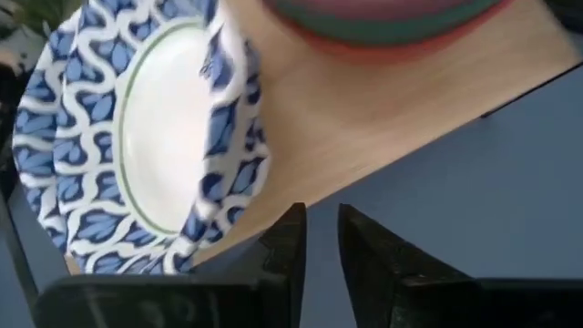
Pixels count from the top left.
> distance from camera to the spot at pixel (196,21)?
200 mm
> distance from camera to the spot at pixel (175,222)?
199 mm
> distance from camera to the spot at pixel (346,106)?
213 mm
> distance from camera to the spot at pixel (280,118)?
226 mm
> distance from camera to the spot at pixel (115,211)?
212 mm
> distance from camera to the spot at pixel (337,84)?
215 mm
